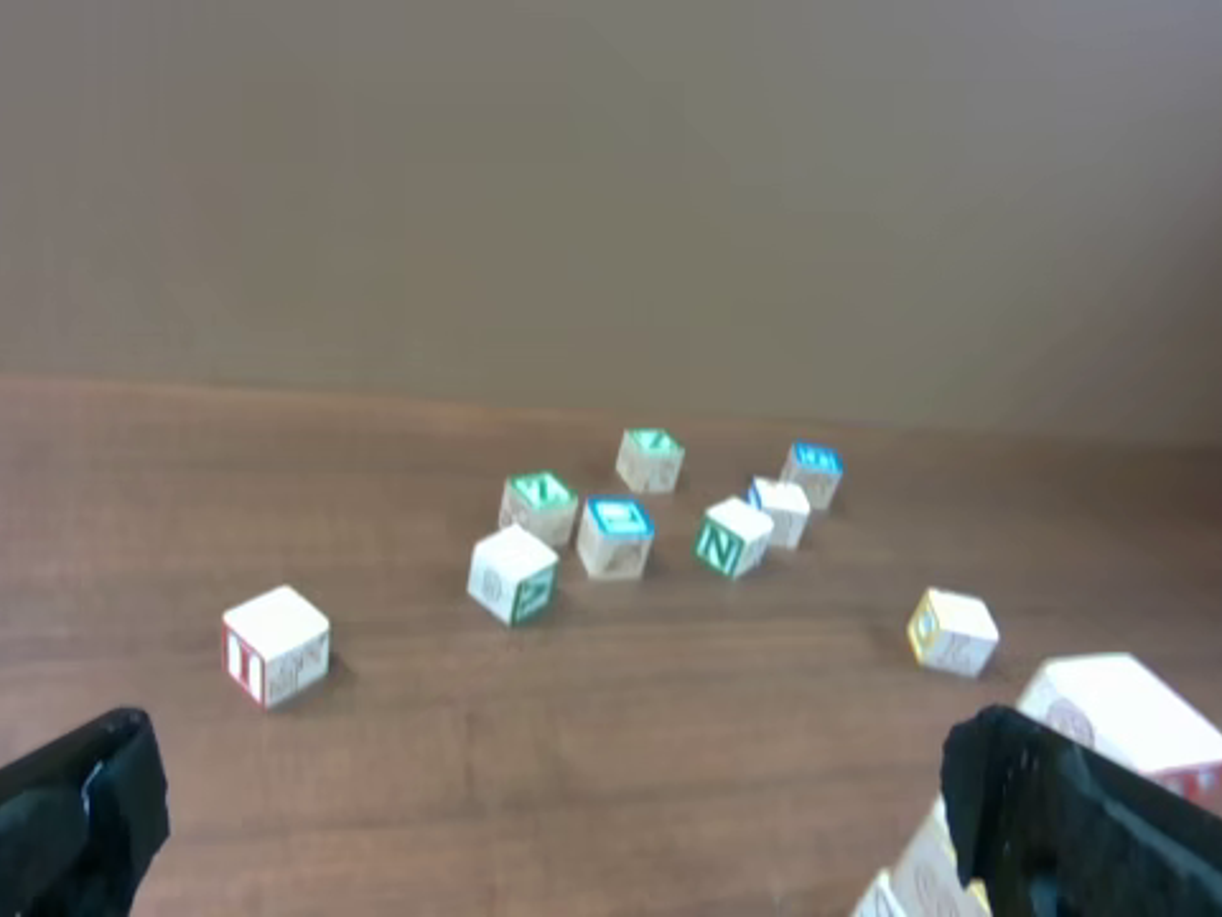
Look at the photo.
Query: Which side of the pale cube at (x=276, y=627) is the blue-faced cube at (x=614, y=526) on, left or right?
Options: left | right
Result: right
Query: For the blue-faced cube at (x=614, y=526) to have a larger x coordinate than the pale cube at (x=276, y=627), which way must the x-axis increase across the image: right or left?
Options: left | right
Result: right
